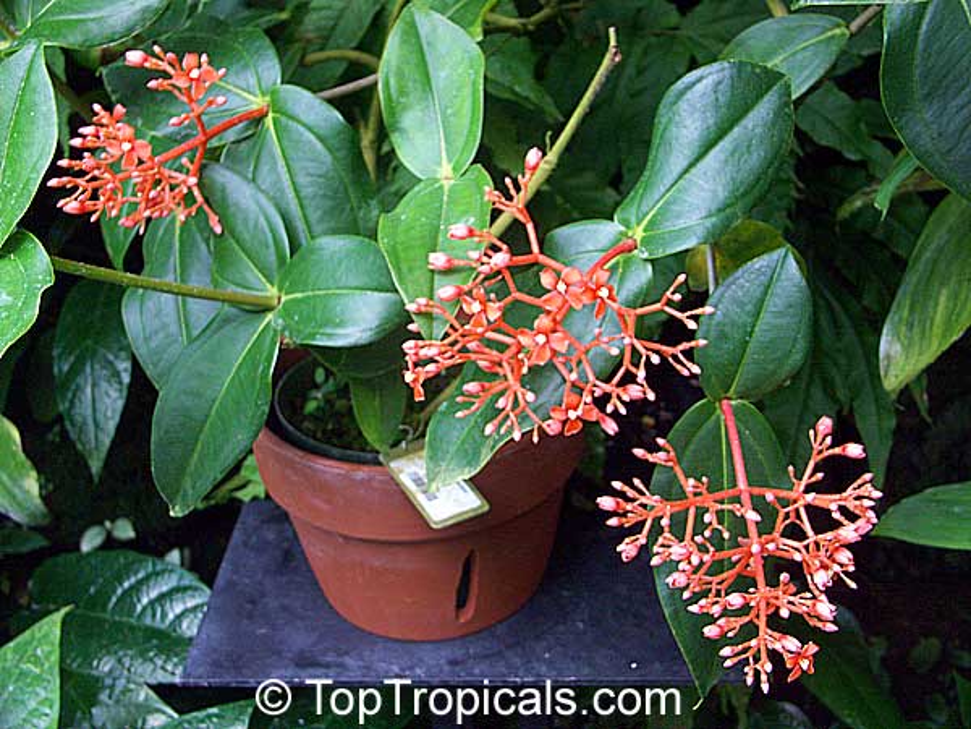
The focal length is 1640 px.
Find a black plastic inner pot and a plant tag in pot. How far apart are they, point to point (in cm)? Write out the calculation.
Black plastic inner pot: pixel (292, 431), depth ≈ 91.7 cm
Plant tag in pot: pixel (437, 499), depth ≈ 86.1 cm
Gap in the image plane ≈ 8.9 cm
Depth gap = 91.7 − 86.1 = 5.6 cm
Straight-line distance = √(gap in the image plane² + depth gap²) = √(8.9² + 5.6²) = 10.5 cm
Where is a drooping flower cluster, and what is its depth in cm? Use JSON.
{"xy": [542, 328], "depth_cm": 69.0}
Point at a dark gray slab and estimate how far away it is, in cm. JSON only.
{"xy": [521, 648], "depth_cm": 93.9}
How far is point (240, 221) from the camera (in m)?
0.84
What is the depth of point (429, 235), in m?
0.75
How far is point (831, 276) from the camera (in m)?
1.14
